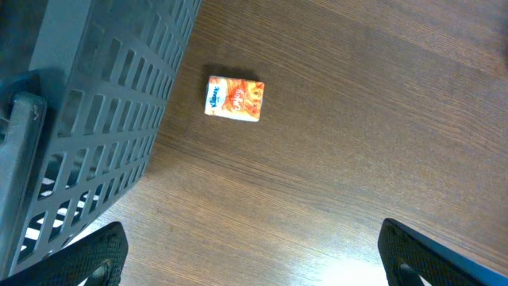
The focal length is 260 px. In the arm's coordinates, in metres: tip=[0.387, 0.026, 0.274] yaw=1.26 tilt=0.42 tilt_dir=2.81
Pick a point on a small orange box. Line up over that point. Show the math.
Small orange box: pixel (233, 94)
Going straight down, the gripper lands at: (251, 160)
Error right in the image ≈ -0.025 m
Error up in the image ≈ 0.091 m
Image right, in the arm's axes = (cos(yaw), sin(yaw)) = (cos(1.26), sin(1.26)) = (0.306, 0.952)
Image up, in the arm's axes = (-sin(yaw), cos(yaw)) = (-0.952, 0.306)
Move = error right × image right + error up × image up = -0.025 × (0.306, 0.952) + 0.091 × (-0.952, 0.306) = (-0.094, 0.004) m
Target = tip + move = (0.387, 0.026) + (-0.094, 0.004) = (0.293, 0.030) m
Distance to move = √((-0.094)² + 0.004²) = 0.094 m
Lined up before moving (within 0.02 m)? 0.094 ≥ 0.02, so no
